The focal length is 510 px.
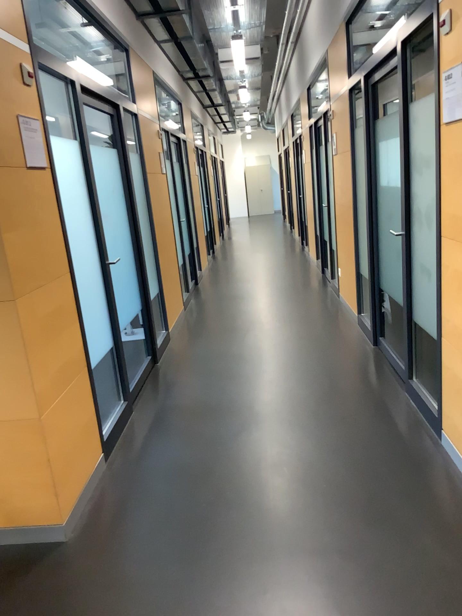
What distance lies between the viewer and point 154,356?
4289mm

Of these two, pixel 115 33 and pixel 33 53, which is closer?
pixel 33 53

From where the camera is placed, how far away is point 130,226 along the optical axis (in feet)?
13.3

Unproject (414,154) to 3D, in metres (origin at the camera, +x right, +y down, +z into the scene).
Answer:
(0.97, -0.81, 2.71)

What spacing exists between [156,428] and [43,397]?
1109 mm

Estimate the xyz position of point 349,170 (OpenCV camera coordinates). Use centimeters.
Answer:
(103, -119, 451)

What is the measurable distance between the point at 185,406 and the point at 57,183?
1650 millimetres

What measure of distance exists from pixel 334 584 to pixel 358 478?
0.68 metres

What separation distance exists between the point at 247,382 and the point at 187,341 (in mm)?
1161

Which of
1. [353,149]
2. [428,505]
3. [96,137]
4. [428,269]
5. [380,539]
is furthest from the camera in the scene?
[353,149]

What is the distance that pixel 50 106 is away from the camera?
2.47m

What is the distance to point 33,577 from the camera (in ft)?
6.64

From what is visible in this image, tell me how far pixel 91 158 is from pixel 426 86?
1.92 m

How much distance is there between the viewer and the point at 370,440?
9.04 ft

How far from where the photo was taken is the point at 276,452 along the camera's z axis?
8.98ft

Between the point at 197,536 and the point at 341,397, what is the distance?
1498mm

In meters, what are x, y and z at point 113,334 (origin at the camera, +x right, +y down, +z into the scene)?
(-0.77, 0.18, 3.33)

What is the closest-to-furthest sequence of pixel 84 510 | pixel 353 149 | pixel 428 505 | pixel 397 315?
pixel 428 505 < pixel 84 510 < pixel 397 315 < pixel 353 149

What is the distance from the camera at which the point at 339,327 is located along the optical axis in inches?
189

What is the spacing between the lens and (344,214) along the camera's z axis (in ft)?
15.7

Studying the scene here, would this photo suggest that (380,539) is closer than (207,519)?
Yes

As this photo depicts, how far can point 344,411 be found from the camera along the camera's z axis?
3119 millimetres

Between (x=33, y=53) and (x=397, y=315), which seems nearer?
(x=33, y=53)
